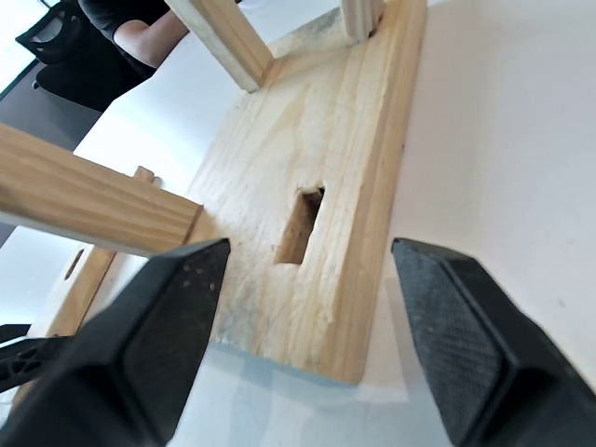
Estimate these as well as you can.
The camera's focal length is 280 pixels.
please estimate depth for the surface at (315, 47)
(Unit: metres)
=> 0.190 m
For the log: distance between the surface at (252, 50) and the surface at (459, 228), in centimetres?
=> 18.6 cm
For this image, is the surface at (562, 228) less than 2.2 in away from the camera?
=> No
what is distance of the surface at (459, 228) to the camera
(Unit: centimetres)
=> 10.5 cm
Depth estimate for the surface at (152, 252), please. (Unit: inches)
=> 5.9 in
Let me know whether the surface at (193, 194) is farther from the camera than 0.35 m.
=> No
